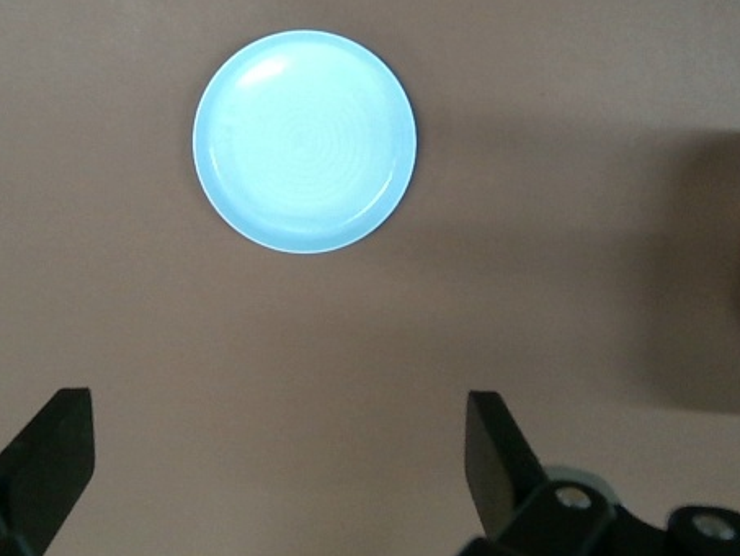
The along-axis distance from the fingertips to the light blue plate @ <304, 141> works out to 15in.
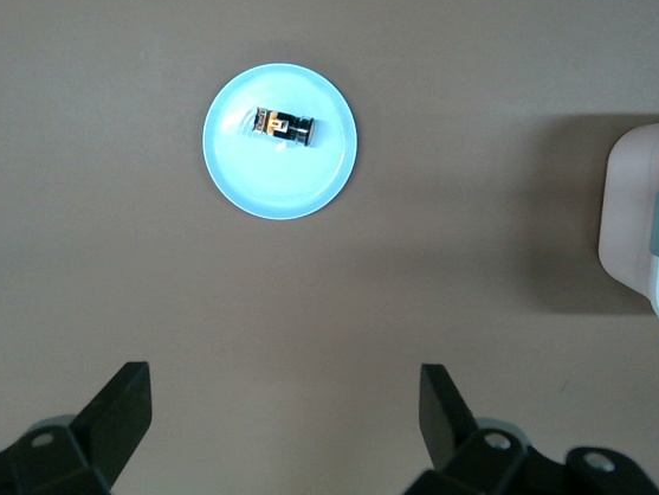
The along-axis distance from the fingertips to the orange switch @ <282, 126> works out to 15in.
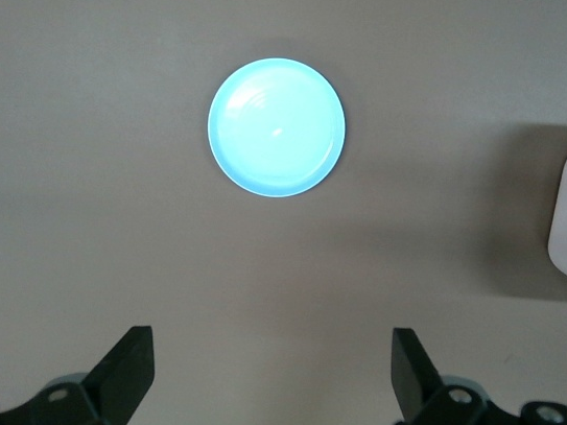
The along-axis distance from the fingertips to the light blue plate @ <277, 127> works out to 16in.
